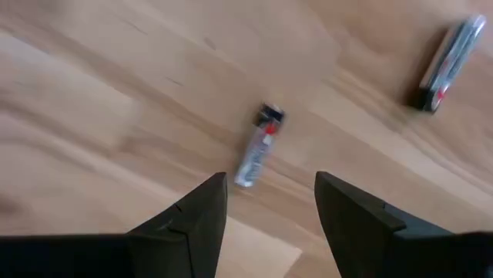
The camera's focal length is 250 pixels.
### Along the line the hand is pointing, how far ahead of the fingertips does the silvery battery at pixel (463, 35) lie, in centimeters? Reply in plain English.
Along the gripper's pointing direction, the silvery battery at pixel (463, 35) lies ahead of the fingertips by 5.1 cm.

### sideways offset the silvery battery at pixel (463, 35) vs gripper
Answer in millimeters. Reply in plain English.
Centering the tool tip on the silvery battery at pixel (463, 35) calls for a sideways translation of 105 mm to the right.

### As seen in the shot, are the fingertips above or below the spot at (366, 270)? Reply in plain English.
In the shot, the fingertips are above the spot at (366, 270).

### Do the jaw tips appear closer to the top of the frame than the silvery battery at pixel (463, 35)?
No.

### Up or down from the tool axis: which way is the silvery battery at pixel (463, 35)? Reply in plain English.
In the gripper frame, the vertical direction toward the silvery battery at pixel (463, 35) is up.

